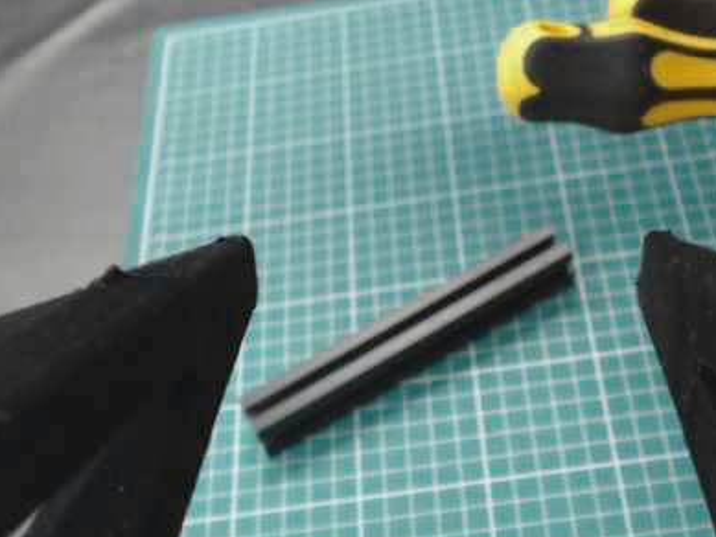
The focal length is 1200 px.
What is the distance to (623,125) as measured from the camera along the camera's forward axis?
0.332 metres

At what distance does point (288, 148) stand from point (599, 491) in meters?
0.238

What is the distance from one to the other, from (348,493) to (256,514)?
0.036 metres

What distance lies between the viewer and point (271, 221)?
22.13 inches

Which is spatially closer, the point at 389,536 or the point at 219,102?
the point at 389,536

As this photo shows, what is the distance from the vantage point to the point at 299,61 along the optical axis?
627 mm

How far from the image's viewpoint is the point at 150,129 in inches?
24.33

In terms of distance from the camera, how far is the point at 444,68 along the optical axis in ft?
1.975

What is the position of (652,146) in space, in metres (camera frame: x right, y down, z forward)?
(0.135, -0.056, 0.540)

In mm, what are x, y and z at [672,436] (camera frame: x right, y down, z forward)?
(119, 64, 451)

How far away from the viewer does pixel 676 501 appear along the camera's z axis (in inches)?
17.14

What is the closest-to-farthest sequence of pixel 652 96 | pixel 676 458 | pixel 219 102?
pixel 652 96 < pixel 676 458 < pixel 219 102

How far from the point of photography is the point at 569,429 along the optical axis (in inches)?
18.23

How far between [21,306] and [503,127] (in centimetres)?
24.0

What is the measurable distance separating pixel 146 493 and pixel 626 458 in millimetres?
340

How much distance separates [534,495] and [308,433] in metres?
0.095

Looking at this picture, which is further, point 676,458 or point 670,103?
point 676,458

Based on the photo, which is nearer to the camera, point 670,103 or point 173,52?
point 670,103

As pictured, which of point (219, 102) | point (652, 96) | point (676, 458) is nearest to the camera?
point (652, 96)

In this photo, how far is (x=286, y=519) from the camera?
1.526 ft

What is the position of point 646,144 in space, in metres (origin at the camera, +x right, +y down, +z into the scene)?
(0.133, -0.057, 0.542)

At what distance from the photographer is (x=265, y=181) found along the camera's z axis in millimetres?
579

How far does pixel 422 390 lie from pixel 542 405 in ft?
0.161
